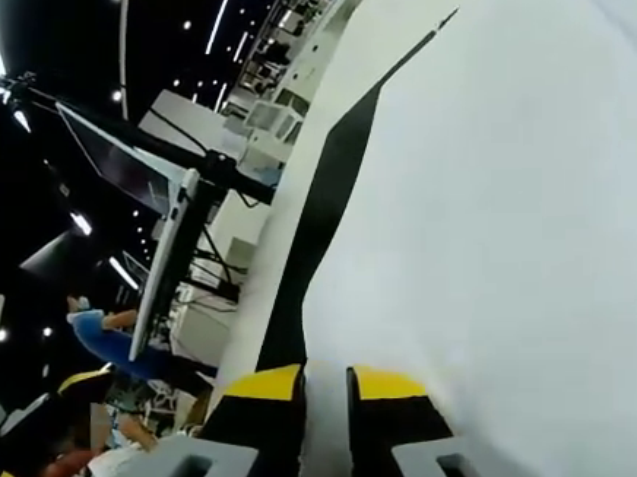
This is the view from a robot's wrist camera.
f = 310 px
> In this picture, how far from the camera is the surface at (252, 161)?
approximately 3930 millimeters
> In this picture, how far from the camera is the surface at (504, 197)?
approximately 91 millimeters
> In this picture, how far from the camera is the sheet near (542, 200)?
approximately 75 millimeters
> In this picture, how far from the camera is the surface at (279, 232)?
approximately 364 millimeters
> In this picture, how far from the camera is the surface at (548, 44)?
approximately 82 millimeters
